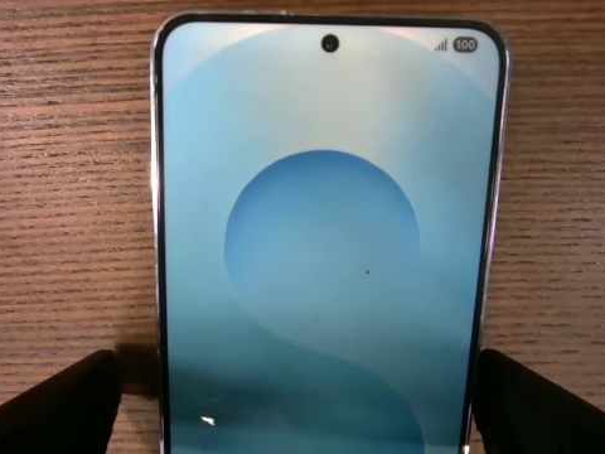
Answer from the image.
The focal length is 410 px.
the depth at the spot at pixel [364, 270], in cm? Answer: 8.7cm
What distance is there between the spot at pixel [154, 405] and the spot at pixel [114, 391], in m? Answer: 0.013m
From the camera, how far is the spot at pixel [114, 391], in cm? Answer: 9.1cm
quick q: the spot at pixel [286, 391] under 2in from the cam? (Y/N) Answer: N
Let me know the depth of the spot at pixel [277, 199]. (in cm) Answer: 8.5cm
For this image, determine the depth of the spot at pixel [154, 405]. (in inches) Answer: 4.0in
